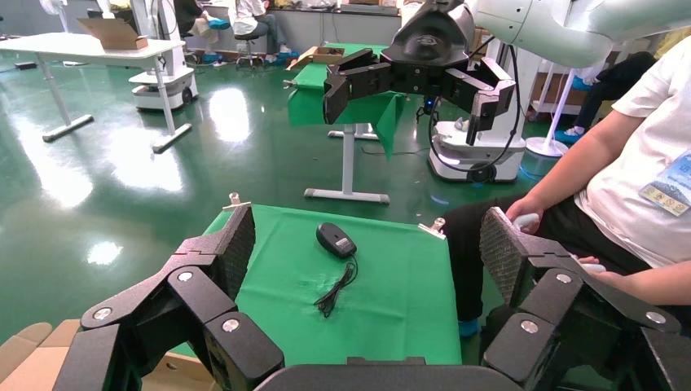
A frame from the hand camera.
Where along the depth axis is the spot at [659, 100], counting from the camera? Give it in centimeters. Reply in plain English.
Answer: The range from the camera to the spot at [659, 100] is 69 centimeters.
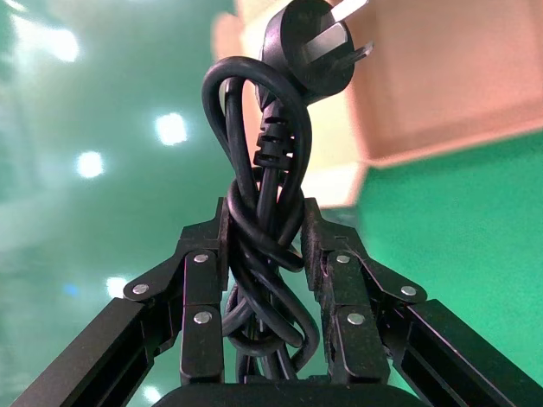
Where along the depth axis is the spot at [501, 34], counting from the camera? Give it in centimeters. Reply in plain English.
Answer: The range from the camera to the spot at [501, 34] is 39 centimeters.
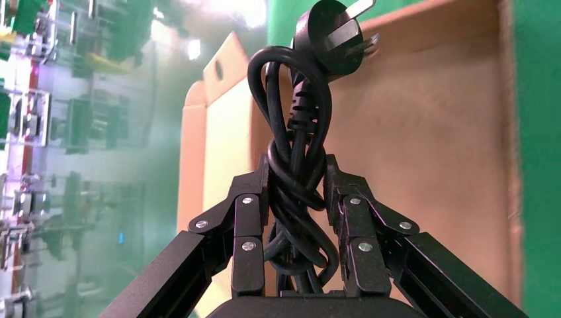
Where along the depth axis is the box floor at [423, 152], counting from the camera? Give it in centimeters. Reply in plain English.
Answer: The range from the camera to the box floor at [423, 152] is 21 centimeters.
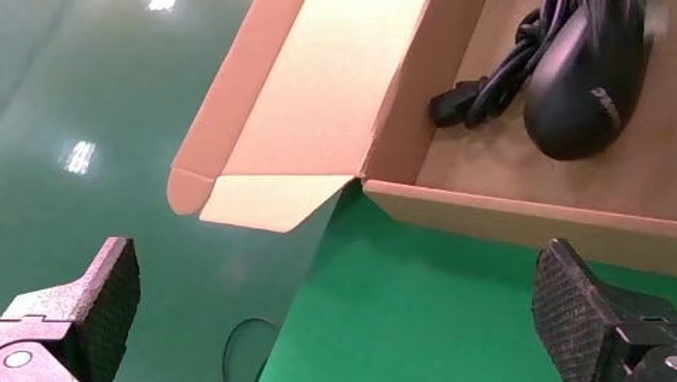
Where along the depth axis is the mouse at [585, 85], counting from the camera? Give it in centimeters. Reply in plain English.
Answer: The range from the camera to the mouse at [585, 85] is 33 centimeters.
